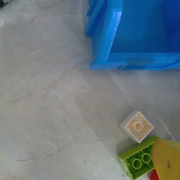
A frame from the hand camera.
To line the tool tip up with the tray seen at [111, 38], do you move up or down in the image?
A. up
B. down
=> A
If I'm looking through this camera, how far away is the short green brick seen at [137, 158]?
A. 12 centimeters
B. 23 centimeters
=> B
Homework: in the wrist camera image, how far above or below the gripper axis is the short green brick seen at [137, 158]?
A. down by 12 centimeters
B. up by 12 centimeters
=> A
Robot self-check: advance 20 centimeters in gripper direction; still short of the small cream brick seen at [137, 126]?
A. Yes
B. No
=> B
Where's the small cream brick seen at [137, 126] relative to the claw, left or right?
A. right
B. left
=> A
